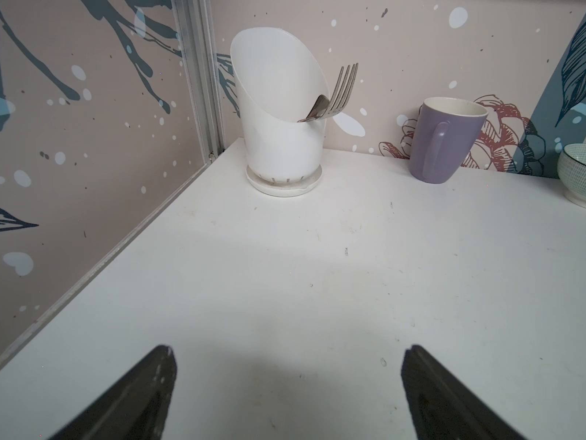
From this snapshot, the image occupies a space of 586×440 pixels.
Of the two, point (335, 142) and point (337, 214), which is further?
point (335, 142)

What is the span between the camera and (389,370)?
7.28 inches

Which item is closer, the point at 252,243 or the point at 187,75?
the point at 252,243

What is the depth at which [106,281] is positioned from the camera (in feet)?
0.780

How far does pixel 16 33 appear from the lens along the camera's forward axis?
20.9cm

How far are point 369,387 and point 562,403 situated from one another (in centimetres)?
13.2

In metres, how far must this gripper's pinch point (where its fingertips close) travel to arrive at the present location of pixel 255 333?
0.117

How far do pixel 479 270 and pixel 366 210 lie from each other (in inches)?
5.29

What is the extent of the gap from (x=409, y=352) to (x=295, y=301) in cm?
14.0

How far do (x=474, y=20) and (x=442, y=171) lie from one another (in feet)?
0.652

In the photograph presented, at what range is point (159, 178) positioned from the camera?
0.397m

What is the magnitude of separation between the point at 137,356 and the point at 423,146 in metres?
0.402

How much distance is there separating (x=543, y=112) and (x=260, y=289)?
492mm

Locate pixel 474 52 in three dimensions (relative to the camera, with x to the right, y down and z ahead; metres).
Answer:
(0.267, -0.231, 0.359)

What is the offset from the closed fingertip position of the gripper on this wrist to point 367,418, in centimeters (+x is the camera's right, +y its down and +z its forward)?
(4.9, 7.3, 6.7)

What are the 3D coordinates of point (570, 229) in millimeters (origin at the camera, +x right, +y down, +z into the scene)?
(349, 11, 313)

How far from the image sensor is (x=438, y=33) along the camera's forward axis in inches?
14.02

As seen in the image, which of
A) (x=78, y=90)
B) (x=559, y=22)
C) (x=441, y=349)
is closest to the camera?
(x=441, y=349)

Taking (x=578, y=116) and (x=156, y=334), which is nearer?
(x=156, y=334)

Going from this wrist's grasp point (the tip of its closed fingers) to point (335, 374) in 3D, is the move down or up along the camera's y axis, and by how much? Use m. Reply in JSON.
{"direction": "down", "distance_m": 0.057}

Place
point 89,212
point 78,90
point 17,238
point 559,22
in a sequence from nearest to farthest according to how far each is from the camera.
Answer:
point 17,238
point 78,90
point 89,212
point 559,22

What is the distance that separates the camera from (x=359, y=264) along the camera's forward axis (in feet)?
0.855

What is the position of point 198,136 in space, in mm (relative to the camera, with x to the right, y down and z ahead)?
(-183, -152, 474)

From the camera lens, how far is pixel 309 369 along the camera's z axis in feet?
0.604

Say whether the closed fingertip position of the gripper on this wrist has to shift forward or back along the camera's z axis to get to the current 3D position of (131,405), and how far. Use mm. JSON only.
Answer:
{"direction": "back", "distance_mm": 28}

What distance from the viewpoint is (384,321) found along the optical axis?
21.4cm

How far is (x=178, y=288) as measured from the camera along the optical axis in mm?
233
